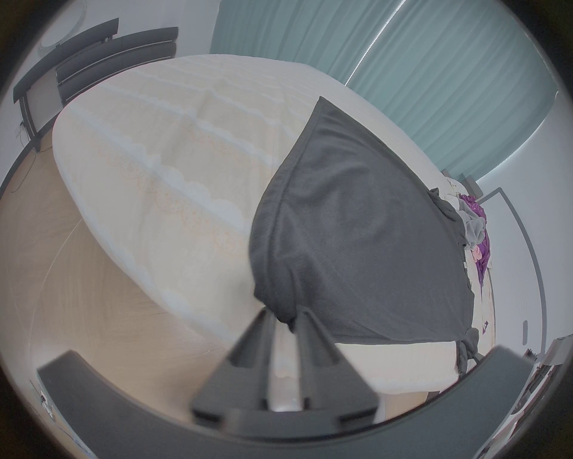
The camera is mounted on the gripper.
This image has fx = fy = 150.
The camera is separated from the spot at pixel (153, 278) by 3.3 in.
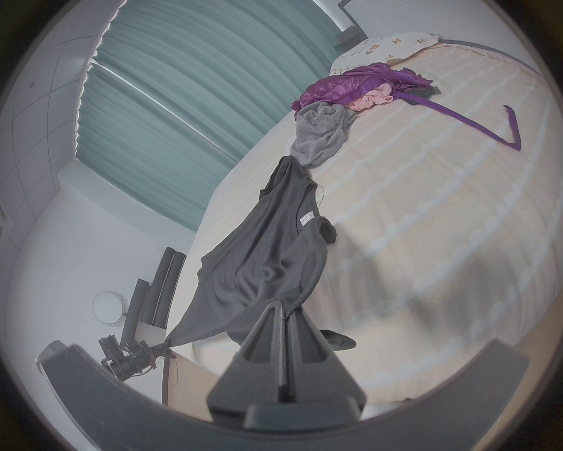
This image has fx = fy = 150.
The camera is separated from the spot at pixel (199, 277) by 22.9 in.
